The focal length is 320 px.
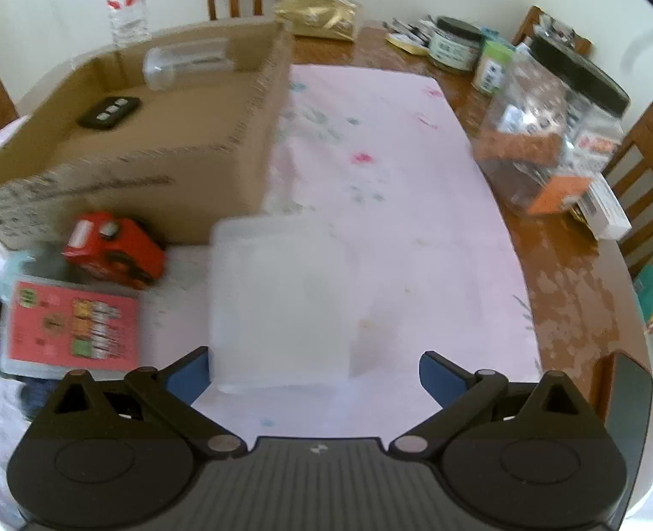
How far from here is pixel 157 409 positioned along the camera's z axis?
0.063 meters

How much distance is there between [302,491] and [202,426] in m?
0.029

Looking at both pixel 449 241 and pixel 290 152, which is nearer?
pixel 449 241

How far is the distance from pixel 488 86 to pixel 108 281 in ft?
1.537

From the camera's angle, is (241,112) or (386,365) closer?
(386,365)

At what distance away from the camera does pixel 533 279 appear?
0.660ft

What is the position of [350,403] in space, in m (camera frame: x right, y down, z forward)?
(0.013, 0.071, 0.152)

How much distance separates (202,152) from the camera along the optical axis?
0.127 meters

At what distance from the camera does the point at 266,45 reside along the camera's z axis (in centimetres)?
27.9

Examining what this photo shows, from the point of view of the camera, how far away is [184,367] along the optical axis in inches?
3.88

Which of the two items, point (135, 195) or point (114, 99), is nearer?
point (135, 195)

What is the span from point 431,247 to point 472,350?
7.4cm

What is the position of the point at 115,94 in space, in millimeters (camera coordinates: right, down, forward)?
(-261, -217, 287)

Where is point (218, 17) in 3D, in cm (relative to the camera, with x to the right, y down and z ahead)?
(-39.7, -94.0, 86.5)

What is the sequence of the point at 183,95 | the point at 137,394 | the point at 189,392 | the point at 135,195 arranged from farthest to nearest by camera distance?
the point at 183,95, the point at 135,195, the point at 189,392, the point at 137,394

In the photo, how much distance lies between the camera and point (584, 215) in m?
0.226

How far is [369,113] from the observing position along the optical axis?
0.284 m

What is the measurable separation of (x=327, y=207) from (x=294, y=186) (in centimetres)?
3.0

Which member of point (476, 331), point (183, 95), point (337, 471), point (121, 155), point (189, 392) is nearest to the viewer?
point (337, 471)

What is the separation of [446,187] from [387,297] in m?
0.115

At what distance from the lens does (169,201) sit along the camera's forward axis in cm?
15.1

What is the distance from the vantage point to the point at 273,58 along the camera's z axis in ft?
0.620

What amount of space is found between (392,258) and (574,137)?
163mm
